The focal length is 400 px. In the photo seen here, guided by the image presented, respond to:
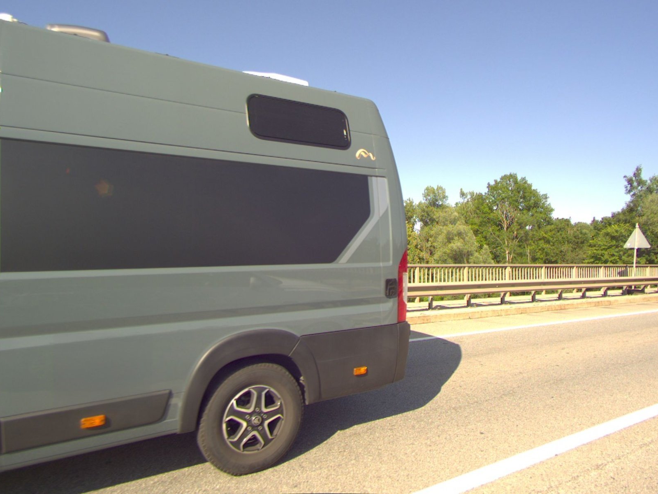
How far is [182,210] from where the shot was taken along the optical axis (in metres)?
2.47

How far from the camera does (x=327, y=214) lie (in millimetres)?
2984

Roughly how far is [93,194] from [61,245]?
1.02 ft

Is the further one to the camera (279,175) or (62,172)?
(279,175)

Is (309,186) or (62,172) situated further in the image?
(309,186)

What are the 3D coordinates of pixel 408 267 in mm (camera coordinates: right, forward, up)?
(659, 3352, -162)

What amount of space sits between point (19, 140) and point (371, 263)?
2.29 metres

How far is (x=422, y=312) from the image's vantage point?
343cm

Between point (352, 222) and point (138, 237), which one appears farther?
point (352, 222)

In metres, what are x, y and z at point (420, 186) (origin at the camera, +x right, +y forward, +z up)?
(0.80, 3.53, 0.51)

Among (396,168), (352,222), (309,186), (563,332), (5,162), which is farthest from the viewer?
(563,332)

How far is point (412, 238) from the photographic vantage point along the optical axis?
3410 mm

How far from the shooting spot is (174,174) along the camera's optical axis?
8.12 ft

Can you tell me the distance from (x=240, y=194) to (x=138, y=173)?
23.8 inches

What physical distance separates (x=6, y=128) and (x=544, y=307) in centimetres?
1174

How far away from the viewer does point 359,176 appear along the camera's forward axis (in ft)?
10.2

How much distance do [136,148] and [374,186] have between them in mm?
1719

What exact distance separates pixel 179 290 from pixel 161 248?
26cm

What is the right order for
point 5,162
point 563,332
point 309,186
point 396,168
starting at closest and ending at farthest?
point 5,162 → point 309,186 → point 396,168 → point 563,332

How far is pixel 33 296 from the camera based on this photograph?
6.81 ft

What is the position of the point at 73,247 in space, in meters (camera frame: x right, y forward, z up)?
(-1.37, 2.17, 0.00)

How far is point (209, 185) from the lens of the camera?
8.56ft

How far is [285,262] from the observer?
2789mm
